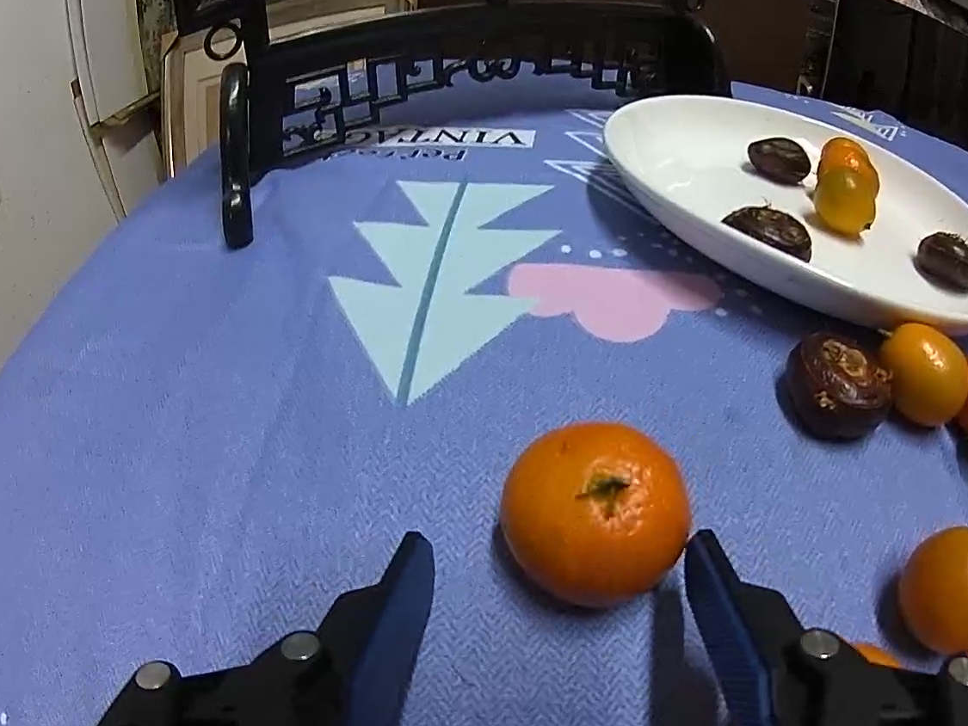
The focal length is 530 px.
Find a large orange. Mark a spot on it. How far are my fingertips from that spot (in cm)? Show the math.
Where the fingertips would meet: pixel (560, 545), depth ≈ 13.1 cm
Large orange: pixel (596, 513), depth ≈ 10.8 cm
Ahead = object depth − fingertip depth = 10.8 − 13.1 = -2.3 cm
Right of the fingertips ≈ 0.7 cm
Down from the fingertips ≈ -1.3 cm
Straight-line distance = √(ahead² + right² + down²) = √((-2.3)² + 0.7² + (-1.3)²) = 2.7 cm
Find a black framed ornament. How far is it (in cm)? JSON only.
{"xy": [483, 53], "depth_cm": 30.0}
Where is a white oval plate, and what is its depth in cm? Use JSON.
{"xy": [672, 148], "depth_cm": 29.3}
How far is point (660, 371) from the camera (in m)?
0.184
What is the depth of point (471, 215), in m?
0.248
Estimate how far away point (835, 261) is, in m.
0.236
